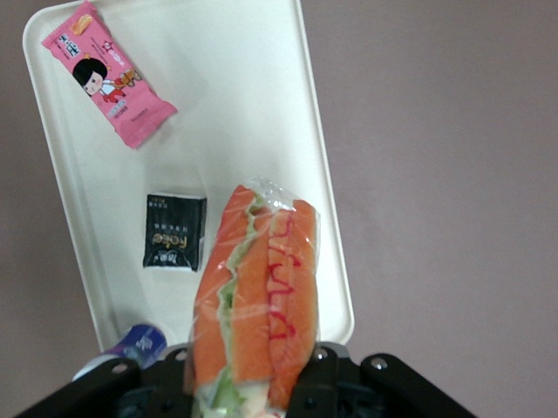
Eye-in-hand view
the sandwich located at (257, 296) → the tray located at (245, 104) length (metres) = 0.25
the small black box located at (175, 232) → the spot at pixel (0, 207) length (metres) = 0.20
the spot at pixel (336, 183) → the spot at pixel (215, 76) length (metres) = 0.16
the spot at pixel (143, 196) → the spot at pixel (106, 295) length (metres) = 0.12
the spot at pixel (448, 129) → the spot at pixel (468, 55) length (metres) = 0.07
